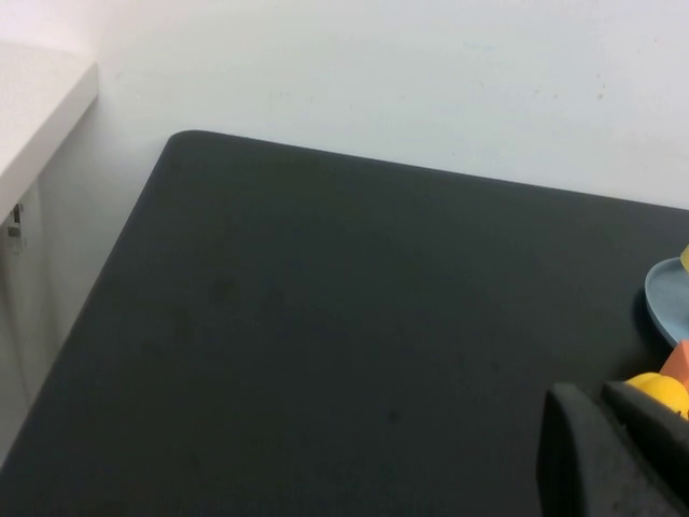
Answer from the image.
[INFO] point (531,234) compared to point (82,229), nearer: point (531,234)
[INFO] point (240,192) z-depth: 21.5 in
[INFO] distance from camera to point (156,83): 23.9 in
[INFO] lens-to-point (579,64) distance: 22.7 in
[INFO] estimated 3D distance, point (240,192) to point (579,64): 12.4 in
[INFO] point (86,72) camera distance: 24.0 in
